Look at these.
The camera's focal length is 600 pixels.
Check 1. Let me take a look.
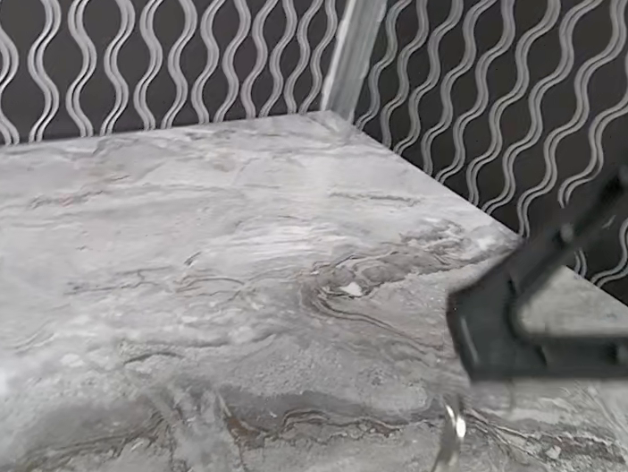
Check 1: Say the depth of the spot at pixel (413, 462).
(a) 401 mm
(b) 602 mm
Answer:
a
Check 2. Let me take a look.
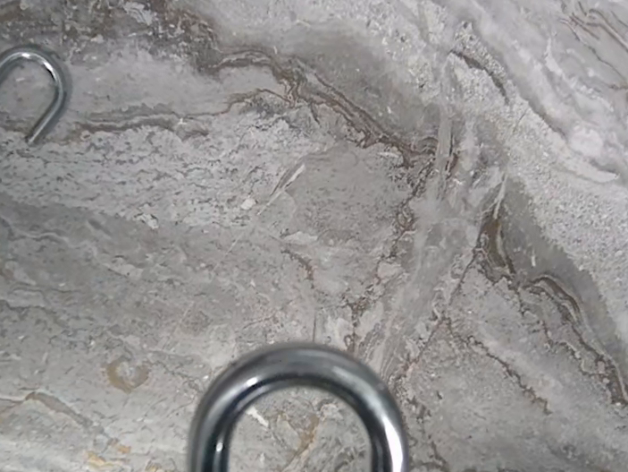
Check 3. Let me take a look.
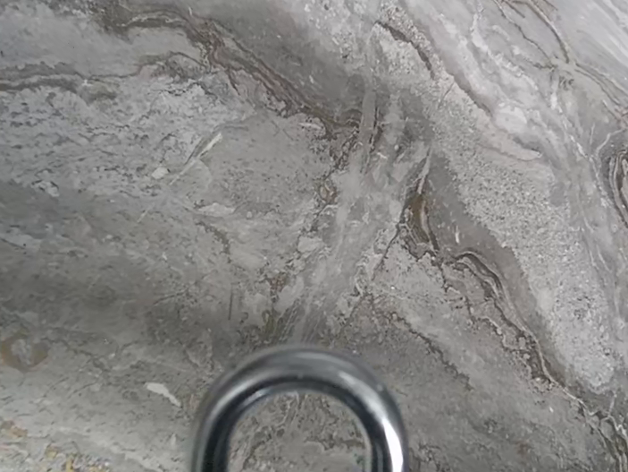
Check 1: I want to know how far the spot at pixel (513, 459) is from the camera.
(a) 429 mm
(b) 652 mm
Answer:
a
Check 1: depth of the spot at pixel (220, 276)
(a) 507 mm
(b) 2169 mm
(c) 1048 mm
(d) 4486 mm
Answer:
a
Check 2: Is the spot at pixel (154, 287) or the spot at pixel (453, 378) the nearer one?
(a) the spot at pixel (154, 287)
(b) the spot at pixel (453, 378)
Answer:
a
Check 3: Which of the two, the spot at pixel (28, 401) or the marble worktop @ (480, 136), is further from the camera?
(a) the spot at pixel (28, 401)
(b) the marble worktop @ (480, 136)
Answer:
b
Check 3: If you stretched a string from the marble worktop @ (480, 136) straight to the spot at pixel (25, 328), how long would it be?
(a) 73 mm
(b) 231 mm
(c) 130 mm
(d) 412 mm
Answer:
b
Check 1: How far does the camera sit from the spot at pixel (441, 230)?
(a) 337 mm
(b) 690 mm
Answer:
b
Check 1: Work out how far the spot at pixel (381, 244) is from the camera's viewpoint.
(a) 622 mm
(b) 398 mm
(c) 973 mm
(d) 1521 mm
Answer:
a
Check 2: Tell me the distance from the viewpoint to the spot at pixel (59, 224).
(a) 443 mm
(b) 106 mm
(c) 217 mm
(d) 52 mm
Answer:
c
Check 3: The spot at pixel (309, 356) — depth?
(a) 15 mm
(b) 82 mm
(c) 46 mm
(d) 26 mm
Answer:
b
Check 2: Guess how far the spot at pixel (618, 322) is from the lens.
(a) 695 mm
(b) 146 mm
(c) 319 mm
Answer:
c
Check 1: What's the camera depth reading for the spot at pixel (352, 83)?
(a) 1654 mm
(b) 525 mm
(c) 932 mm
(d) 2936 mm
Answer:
c
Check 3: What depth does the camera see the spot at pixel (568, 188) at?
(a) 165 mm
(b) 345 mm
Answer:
b
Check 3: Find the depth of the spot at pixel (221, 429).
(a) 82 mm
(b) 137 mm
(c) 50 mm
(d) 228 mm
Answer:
a
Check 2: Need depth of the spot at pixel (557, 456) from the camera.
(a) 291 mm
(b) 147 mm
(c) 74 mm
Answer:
a
